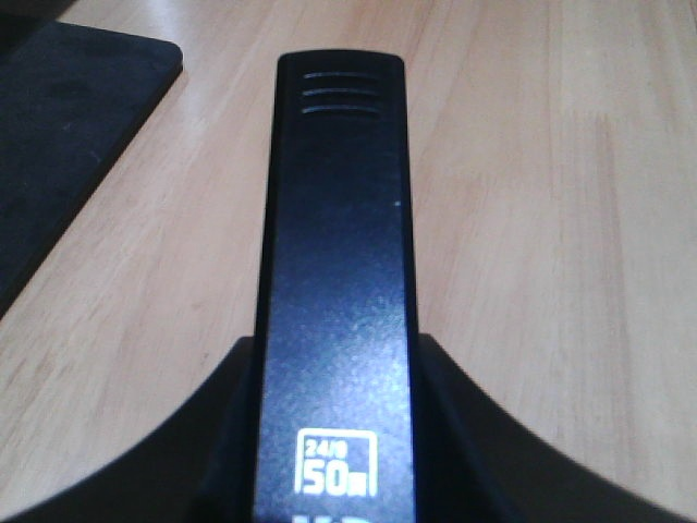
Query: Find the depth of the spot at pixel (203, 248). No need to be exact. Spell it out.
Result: Twenty-one centimetres.
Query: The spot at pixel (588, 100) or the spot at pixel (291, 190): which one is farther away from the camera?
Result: The spot at pixel (588, 100).
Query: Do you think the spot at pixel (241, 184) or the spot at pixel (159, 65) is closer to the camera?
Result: The spot at pixel (241, 184).
